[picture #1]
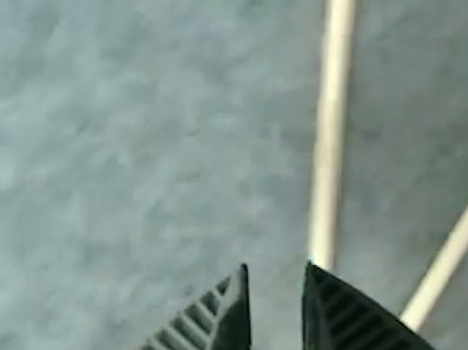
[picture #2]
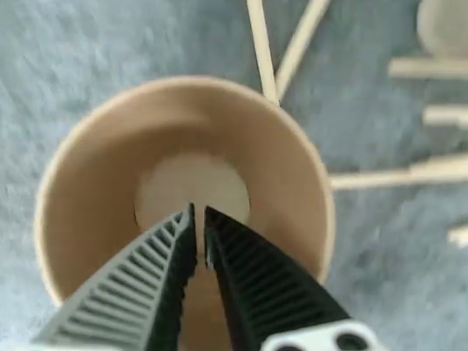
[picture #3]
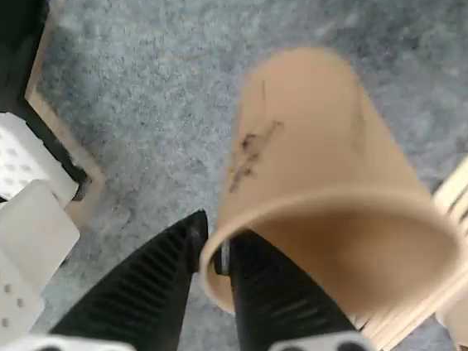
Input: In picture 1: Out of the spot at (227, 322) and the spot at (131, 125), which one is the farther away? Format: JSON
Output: {"result": "spot at (131, 125)"}
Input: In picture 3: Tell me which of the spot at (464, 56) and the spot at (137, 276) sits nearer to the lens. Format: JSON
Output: {"result": "spot at (137, 276)"}
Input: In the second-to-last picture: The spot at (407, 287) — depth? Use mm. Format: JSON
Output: {"result_mm": 233}
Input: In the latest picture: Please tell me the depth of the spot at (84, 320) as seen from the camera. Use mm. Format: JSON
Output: {"result_mm": 83}
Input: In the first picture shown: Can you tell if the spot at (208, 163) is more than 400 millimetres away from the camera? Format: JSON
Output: {"result": false}
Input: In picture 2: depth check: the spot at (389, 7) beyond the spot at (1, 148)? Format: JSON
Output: {"result": false}
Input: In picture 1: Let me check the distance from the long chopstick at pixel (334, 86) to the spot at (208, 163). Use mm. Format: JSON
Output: {"result_mm": 41}
